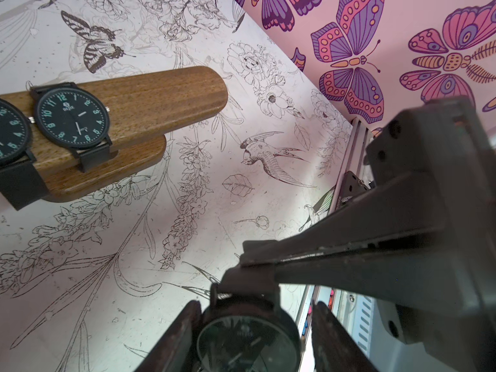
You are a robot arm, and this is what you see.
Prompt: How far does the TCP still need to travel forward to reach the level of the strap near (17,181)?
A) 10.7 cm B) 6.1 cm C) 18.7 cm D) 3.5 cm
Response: B)

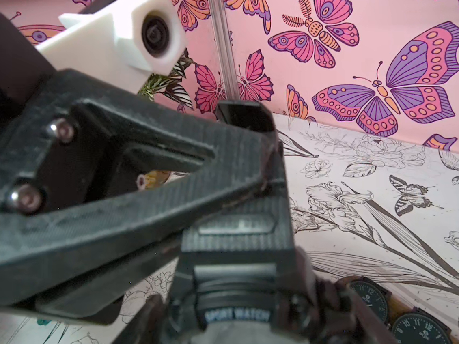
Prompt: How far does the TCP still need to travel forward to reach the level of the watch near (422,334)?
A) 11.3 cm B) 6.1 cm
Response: B)

